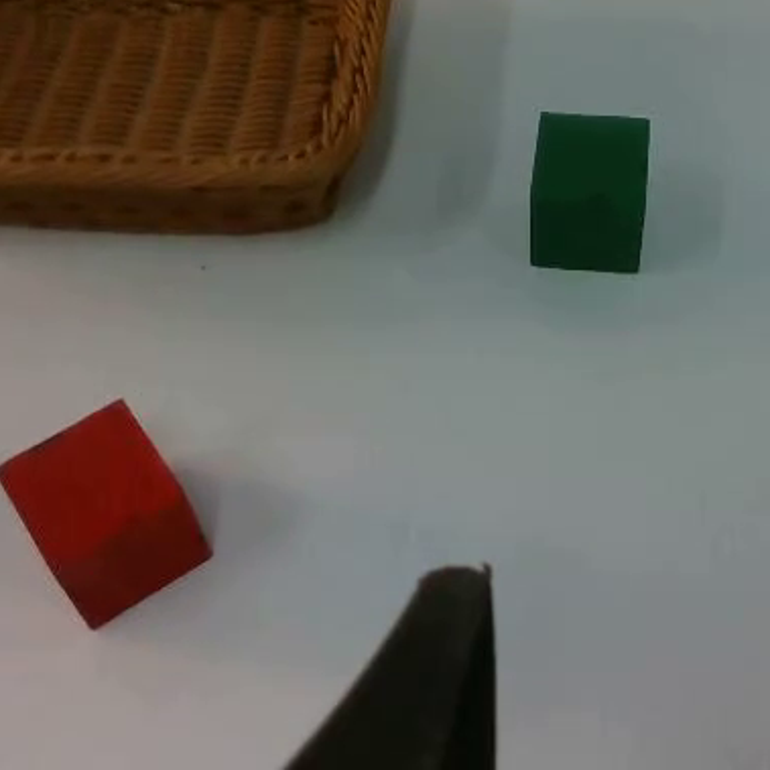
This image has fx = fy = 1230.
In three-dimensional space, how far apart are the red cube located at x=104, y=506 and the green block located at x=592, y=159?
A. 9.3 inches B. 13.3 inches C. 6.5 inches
A.
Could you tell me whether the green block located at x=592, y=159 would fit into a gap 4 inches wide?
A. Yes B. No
A.
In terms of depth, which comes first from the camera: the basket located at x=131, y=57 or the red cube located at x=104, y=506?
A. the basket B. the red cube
B.
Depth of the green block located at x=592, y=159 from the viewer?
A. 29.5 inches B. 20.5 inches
B.
